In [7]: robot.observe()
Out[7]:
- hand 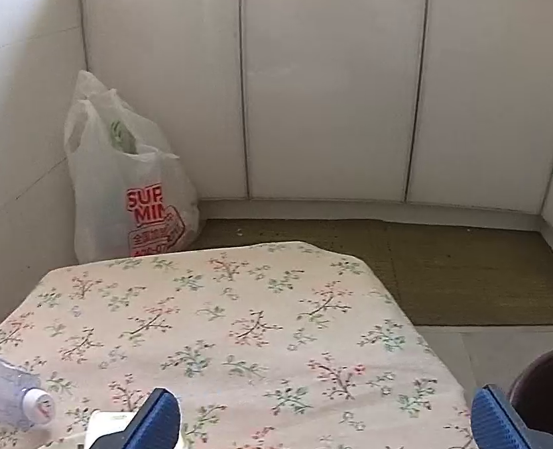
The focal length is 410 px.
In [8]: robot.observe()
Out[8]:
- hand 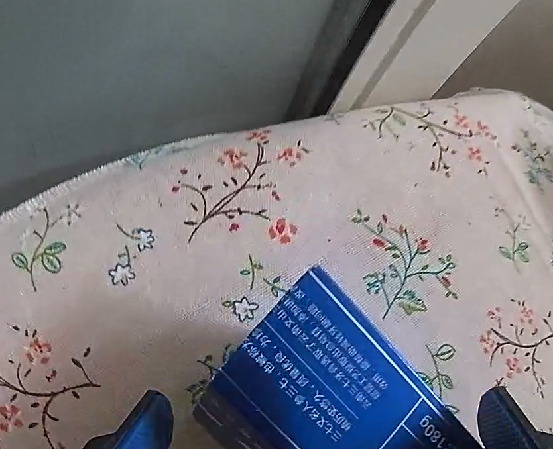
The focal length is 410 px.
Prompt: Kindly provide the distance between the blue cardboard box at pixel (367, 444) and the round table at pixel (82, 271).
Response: ~11.2 cm

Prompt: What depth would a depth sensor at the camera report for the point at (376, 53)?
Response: Maybe 16.6 cm.

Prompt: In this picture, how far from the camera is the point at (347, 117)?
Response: Maybe 18.7 cm.

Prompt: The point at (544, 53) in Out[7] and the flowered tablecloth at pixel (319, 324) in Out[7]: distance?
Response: They're about 85.8 cm apart.

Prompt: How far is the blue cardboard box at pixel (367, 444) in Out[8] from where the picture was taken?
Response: 8.8 cm, roughly.

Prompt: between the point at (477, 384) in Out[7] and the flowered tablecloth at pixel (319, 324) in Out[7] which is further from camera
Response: The more distant is the point at (477, 384) in Out[7].

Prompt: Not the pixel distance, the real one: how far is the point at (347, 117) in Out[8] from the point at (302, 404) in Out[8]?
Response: ~13.8 cm

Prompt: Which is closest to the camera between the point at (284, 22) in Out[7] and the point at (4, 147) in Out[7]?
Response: Should be the point at (4, 147) in Out[7].

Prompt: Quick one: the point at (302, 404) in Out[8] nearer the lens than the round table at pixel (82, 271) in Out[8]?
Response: yes

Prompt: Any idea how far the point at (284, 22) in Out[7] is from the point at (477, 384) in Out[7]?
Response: Roughly 83.2 cm.

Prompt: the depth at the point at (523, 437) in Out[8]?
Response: Roughly 7.2 cm.

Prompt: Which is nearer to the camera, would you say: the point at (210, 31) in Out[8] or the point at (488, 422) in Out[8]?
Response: Closer: the point at (488, 422) in Out[8]

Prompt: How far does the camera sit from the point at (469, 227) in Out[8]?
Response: It's roughly 18.4 cm from the lens.

